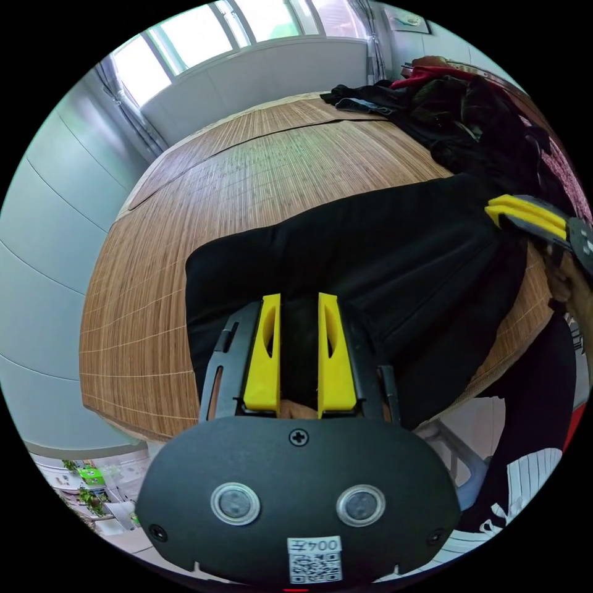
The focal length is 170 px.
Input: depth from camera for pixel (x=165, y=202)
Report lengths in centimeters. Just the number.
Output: 44.4
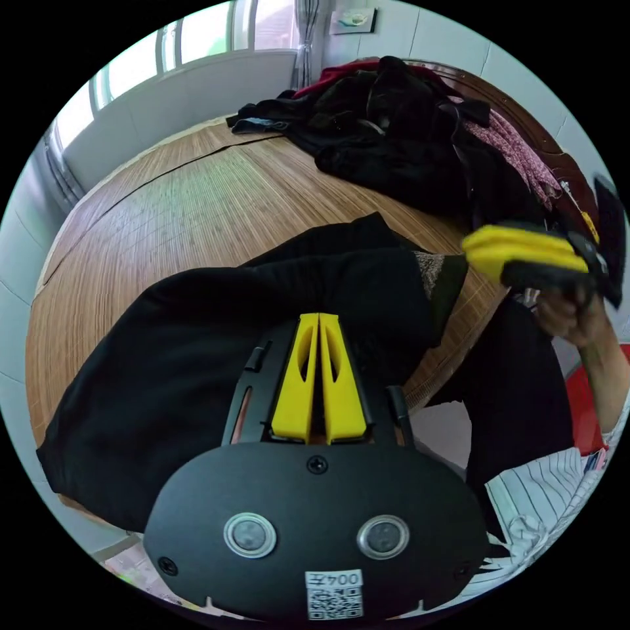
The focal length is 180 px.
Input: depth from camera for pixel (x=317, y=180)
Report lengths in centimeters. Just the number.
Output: 35.4
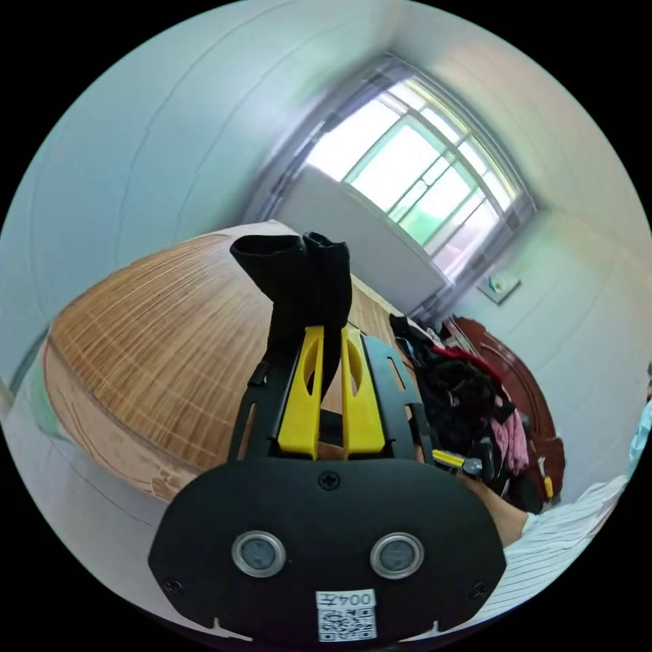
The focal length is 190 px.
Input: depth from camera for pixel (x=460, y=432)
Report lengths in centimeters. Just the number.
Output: 84.2
